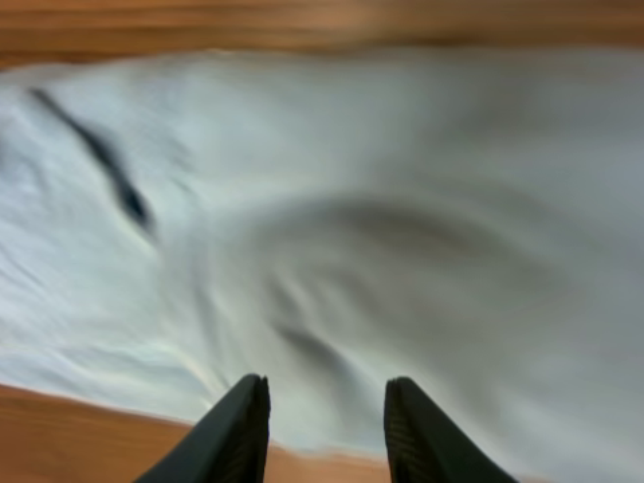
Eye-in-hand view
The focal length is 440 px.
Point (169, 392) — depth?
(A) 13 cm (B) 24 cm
B
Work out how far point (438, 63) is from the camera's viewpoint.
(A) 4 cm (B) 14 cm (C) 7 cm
B
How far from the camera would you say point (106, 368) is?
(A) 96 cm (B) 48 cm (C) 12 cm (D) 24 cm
D
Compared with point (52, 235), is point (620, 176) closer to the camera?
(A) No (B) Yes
B
